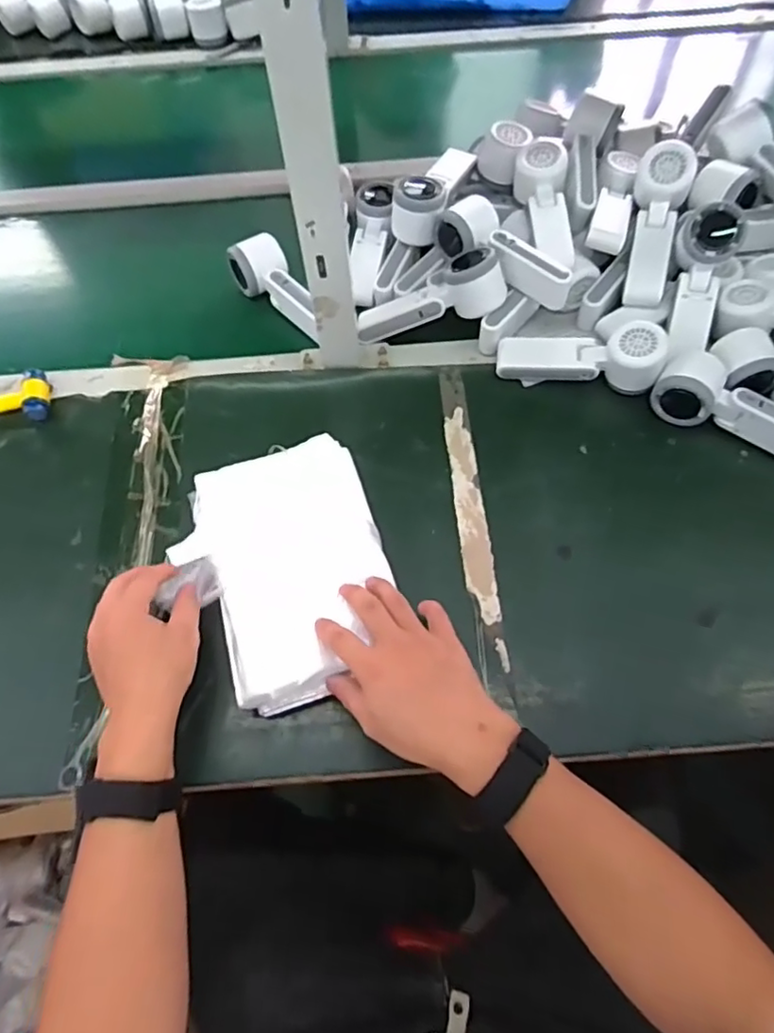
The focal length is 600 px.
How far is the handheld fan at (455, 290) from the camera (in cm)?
65.3
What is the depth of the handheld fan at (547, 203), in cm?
66.8
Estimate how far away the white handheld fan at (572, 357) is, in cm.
62.9
